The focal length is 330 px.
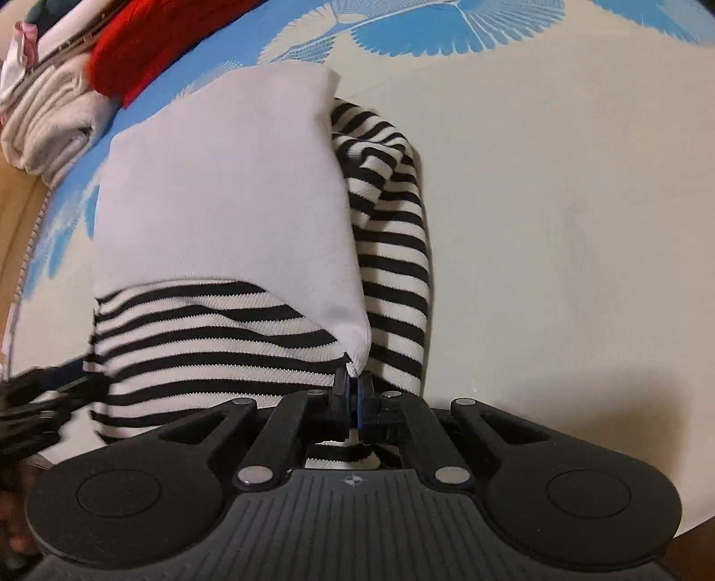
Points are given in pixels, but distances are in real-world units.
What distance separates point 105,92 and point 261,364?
3.451 feet

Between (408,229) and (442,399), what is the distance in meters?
0.093

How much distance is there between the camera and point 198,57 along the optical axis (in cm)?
50.0

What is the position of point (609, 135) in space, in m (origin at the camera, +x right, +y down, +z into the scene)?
(0.168, -0.111, 0.151)

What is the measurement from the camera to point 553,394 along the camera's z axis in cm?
13.7

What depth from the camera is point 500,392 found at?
14.8 centimetres

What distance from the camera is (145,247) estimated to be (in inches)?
7.00

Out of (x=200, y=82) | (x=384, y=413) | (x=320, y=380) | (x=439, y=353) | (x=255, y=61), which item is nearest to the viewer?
(x=384, y=413)

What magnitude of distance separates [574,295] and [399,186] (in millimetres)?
117

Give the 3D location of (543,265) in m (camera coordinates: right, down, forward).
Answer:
(0.099, -0.020, 0.155)

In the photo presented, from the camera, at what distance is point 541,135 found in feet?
0.562

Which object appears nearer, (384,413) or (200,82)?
(384,413)

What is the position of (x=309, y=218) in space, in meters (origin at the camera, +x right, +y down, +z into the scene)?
(-0.021, -0.037, 0.143)

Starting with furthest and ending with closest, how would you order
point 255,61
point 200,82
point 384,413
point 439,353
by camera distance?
point 200,82 > point 255,61 > point 439,353 > point 384,413

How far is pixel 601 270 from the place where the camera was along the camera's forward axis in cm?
14.0

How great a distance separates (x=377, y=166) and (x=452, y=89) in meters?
0.122

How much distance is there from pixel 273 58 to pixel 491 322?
16.44 inches

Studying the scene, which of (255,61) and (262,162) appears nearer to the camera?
(262,162)

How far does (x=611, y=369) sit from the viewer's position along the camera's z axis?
0.416 ft

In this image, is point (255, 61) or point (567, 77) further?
point (255, 61)

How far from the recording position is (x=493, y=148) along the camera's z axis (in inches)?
7.22

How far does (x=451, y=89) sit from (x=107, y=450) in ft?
0.929

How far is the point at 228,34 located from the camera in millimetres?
480
